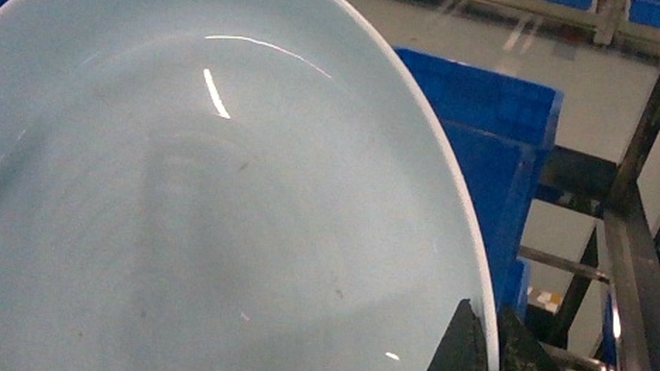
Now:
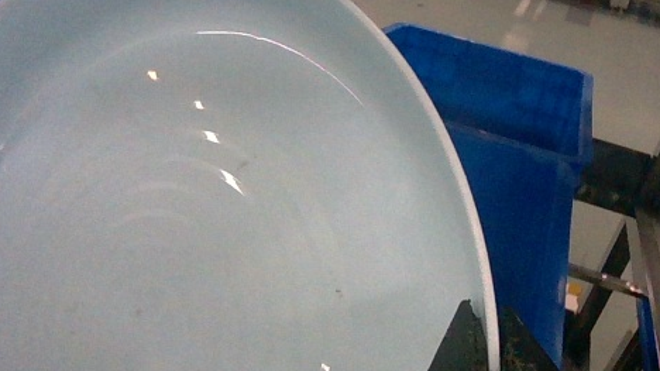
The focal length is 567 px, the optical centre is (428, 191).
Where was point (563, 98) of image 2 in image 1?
[538, 111]
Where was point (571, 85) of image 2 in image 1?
[545, 100]
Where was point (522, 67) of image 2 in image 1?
[502, 85]
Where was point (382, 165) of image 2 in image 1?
moved
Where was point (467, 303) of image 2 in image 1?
on the gripper
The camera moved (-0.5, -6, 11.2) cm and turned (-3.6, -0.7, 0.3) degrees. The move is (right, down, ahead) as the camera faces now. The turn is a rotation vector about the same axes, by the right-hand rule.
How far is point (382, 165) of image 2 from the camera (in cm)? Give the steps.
Same point in image 1: it moved, so can't triangulate
Depth ≈ 11.6 cm
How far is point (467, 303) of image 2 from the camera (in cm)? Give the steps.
Same point in image 1: it moves with the camera, so can't triangulate
Depth ≈ 9.2 cm
